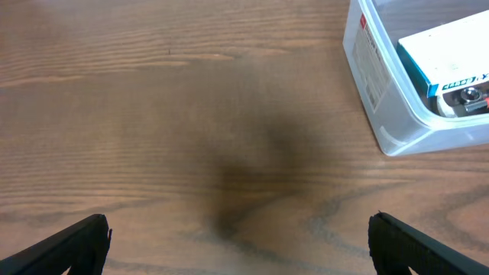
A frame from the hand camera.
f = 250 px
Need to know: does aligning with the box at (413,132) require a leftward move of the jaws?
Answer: No.
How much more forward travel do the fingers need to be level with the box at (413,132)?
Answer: Approximately 0.105 m.
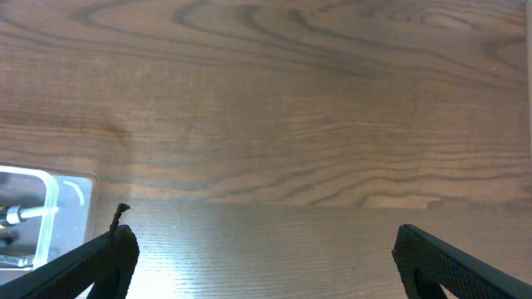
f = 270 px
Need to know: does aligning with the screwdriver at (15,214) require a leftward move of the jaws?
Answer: Yes.
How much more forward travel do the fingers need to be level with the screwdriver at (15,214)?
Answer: Approximately 0.198 m.
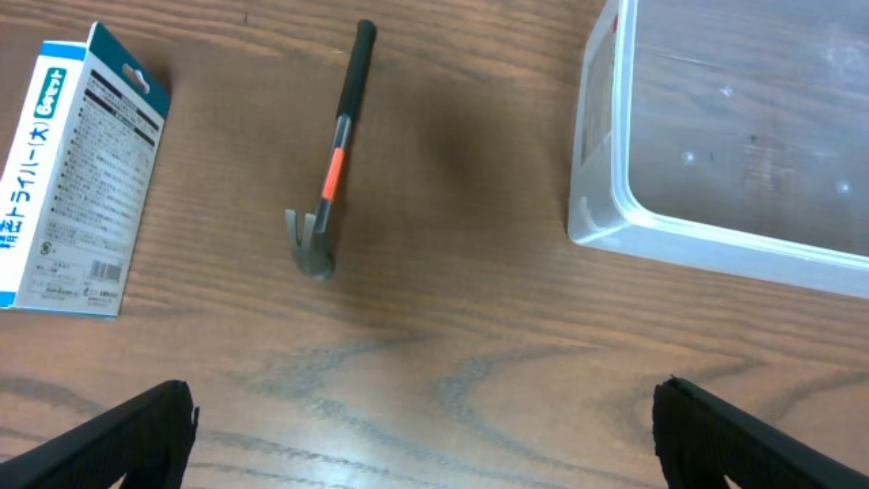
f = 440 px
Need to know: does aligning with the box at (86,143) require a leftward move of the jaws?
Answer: Yes.
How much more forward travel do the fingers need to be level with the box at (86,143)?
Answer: Approximately 0.154 m.
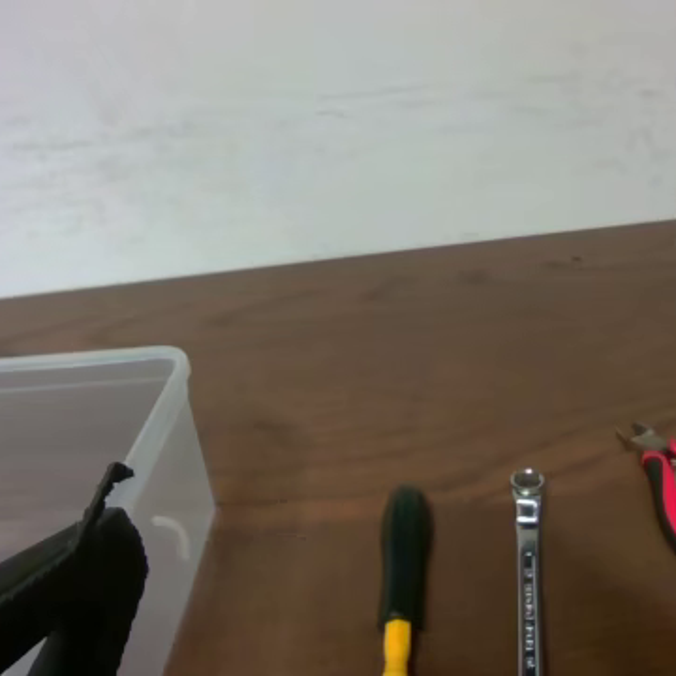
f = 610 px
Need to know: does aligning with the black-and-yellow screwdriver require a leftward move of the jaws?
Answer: Yes.
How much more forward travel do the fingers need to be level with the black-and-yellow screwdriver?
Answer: Approximately 0.162 m.
